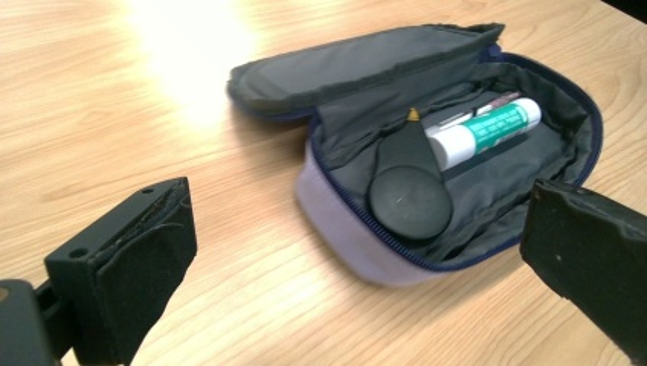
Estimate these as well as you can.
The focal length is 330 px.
### So how far away from us is the spot at (605, 310) in this picture?
Around 2.6 inches.

### Tell me the distance from the camera to the black teardrop-shaped disc @ (409, 194).
Around 8.0 inches.

### Tell which is farther away: the spot at (17, 16) or the green label @ (487, 130).
The spot at (17, 16).

